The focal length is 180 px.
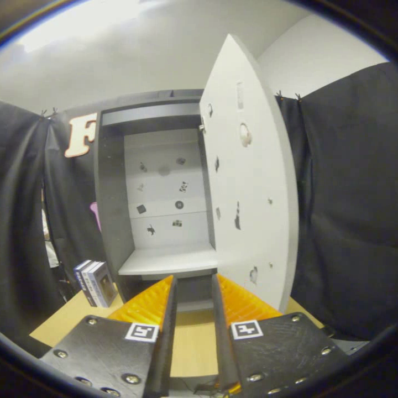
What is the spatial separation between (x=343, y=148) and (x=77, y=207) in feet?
4.956

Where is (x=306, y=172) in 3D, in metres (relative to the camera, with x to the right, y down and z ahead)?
(0.659, -0.190, 0.959)

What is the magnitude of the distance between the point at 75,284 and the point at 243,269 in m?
1.072

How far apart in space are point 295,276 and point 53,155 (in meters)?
1.805

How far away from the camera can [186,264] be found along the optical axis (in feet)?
1.777

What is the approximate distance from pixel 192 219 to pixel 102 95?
64.56 inches

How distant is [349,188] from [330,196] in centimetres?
14.8

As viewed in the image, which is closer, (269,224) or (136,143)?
(269,224)

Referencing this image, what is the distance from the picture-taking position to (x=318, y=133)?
2.886 feet

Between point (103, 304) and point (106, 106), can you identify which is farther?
point (106, 106)

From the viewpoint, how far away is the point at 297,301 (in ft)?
3.287

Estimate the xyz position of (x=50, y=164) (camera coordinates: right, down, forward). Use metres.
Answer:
(-0.870, -0.247, 0.784)

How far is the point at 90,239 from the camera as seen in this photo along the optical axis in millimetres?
841

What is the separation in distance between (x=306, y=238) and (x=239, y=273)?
3.007ft

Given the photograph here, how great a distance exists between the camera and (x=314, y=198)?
3.171 feet

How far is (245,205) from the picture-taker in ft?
0.917

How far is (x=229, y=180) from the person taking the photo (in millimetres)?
345

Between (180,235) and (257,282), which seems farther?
(180,235)

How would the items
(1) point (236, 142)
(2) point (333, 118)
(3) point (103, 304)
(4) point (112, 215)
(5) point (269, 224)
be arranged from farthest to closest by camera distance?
1. (2) point (333, 118)
2. (3) point (103, 304)
3. (4) point (112, 215)
4. (1) point (236, 142)
5. (5) point (269, 224)

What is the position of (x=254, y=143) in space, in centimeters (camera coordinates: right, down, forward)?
(7.2, -8.4, 22.2)

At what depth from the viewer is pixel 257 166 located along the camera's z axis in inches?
8.74

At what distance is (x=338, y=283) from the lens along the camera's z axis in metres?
0.727

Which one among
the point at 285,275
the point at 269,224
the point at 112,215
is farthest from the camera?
the point at 112,215
